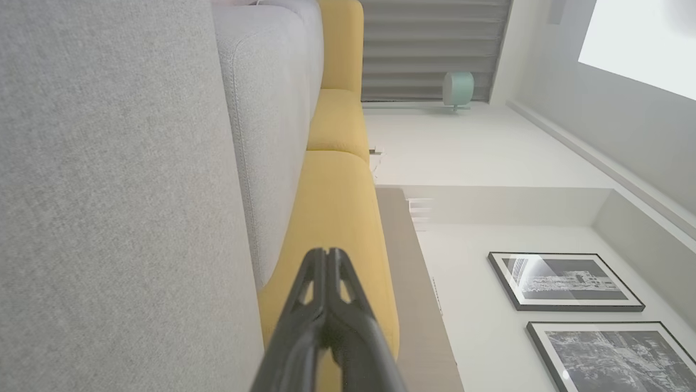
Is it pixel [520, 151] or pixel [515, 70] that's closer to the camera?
Pixel [520, 151]
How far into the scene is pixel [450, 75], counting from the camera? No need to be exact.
3.3 metres
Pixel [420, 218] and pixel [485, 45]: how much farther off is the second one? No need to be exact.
1.5 metres
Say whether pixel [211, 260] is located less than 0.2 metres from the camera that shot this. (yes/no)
No
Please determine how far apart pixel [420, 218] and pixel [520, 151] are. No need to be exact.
1.0 metres
